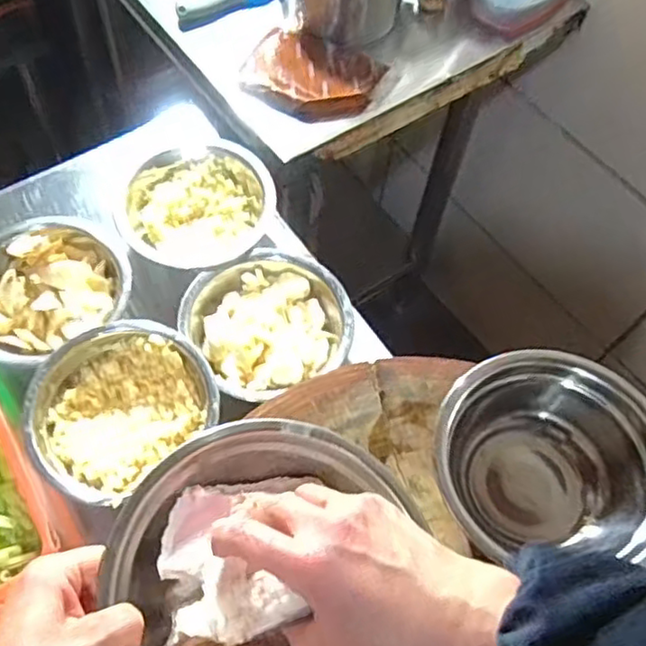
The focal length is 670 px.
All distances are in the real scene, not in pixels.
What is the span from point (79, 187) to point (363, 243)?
0.817 m

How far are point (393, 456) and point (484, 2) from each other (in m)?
0.618

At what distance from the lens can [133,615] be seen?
35.1 cm

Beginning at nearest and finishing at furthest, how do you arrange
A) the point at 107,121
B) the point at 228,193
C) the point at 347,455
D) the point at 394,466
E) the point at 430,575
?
the point at 430,575, the point at 347,455, the point at 394,466, the point at 228,193, the point at 107,121

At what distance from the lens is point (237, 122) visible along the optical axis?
0.796m

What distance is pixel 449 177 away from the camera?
1.296m

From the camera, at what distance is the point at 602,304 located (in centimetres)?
118.1

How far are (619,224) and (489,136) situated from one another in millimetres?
267

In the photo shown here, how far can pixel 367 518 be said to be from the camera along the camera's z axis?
13.39 inches

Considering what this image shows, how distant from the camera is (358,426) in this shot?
0.516 m

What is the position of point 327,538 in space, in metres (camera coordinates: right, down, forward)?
(0.001, 0.105, 0.326)

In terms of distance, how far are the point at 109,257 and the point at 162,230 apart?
0.068 m

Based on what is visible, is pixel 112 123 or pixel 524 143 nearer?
pixel 524 143

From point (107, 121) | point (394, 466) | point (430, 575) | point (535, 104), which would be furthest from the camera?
point (107, 121)

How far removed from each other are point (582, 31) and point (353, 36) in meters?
0.317

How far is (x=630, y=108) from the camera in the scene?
93.7cm

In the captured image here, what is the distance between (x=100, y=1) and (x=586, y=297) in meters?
1.038

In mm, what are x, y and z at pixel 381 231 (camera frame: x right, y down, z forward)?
(122, -196, 1455)

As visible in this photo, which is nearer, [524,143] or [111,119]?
[524,143]

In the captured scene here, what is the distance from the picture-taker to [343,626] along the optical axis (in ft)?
1.068

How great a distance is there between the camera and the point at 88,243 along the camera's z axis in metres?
0.632

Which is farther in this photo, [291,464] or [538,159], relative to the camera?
[538,159]

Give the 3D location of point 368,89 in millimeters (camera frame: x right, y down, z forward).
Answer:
(52, -272, 791)
